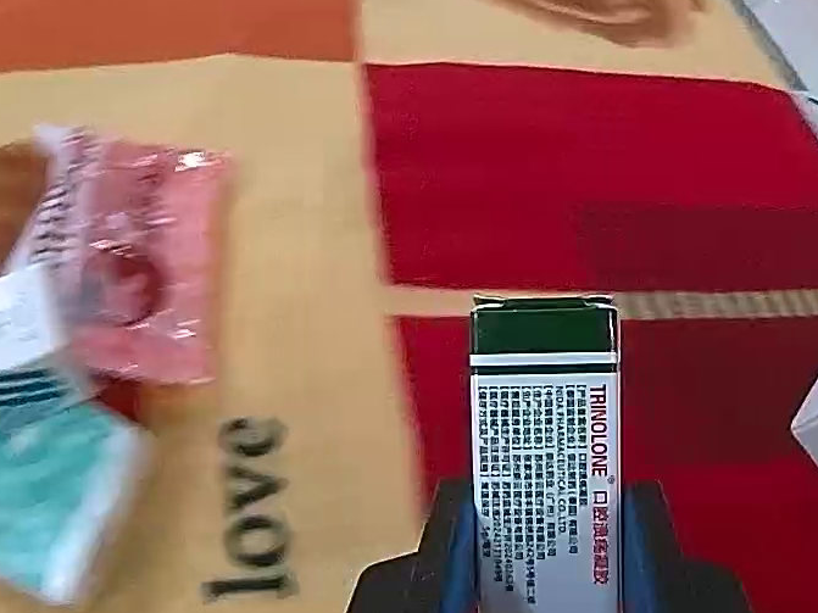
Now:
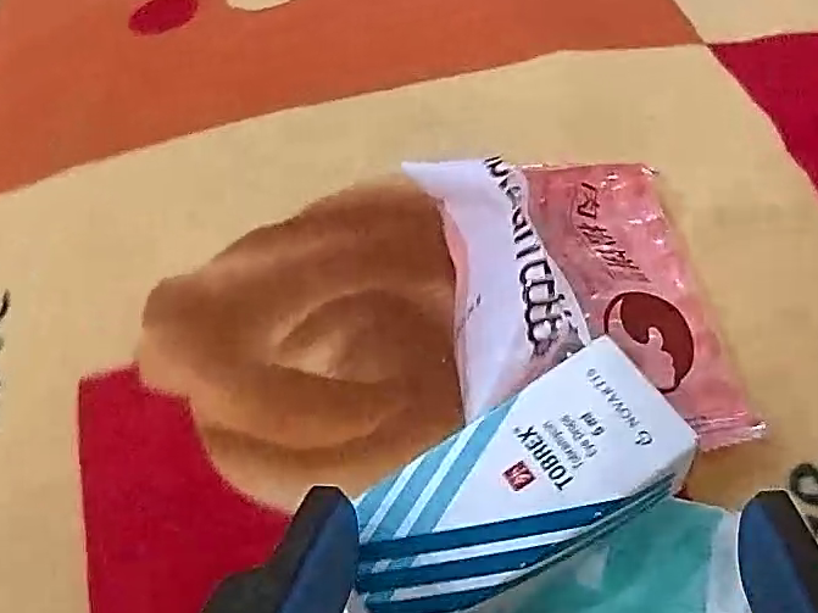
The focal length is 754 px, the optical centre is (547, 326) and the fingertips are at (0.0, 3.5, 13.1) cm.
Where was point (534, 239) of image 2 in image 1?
[64, 192]
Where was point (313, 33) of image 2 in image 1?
[66, 11]
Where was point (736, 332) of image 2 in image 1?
[235, 300]
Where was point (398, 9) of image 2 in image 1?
[134, 0]
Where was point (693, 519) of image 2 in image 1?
[98, 423]
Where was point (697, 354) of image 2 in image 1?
[169, 304]
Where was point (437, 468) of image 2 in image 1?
out of view
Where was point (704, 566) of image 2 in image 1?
[96, 462]
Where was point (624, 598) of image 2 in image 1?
[35, 468]
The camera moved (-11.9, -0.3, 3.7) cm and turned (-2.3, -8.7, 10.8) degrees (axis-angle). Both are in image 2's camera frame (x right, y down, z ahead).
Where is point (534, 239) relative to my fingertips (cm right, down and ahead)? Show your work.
Match in image 1: (64, 192)
Lens distortion: too large to triangulate
Depth ≈ 17.5 cm
Right of the camera = (x − centre x) × depth ÷ focal length = (534 − 547) × 17.5 ÷ 754 = -0.3 cm
Down from the camera = (y − centre y) × depth ÷ focal length = (239 − 326) × 17.5 ÷ 754 = -2.0 cm
Offset = (right, down, depth) − fingertips = (-0.3, -2.0, 17.5) − (0.0, 3.5, 13.1) = (-0.3, -5.5, 4.4) cm
Between the fingers? no
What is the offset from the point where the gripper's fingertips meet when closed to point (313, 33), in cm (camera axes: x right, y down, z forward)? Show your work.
Match in image 1: (66, 11)
Lens distortion: too large to triangulate
Depth ≈ 27.9 cm
Right of the camera ≈ -9.5 cm
Down from the camera ≈ -11.9 cm
Offset = (right, down, depth) − fingertips = (-9.5, -11.9, 27.9) − (0.0, 3.5, 13.1) = (-9.5, -15.4, 14.8) cm
Between the fingers? no
